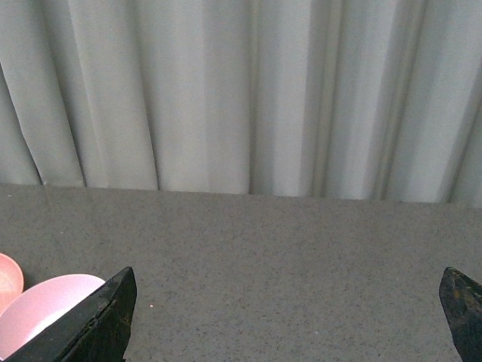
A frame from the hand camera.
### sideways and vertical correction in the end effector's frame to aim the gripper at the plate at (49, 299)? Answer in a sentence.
The sideways and vertical offset from the gripper's axis to the plate at (49, 299) is 0.245 m left and 0.256 m down.

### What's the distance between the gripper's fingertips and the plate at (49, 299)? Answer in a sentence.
The straight-line distance between the gripper tips and the plate at (49, 299) is 0.426 m.

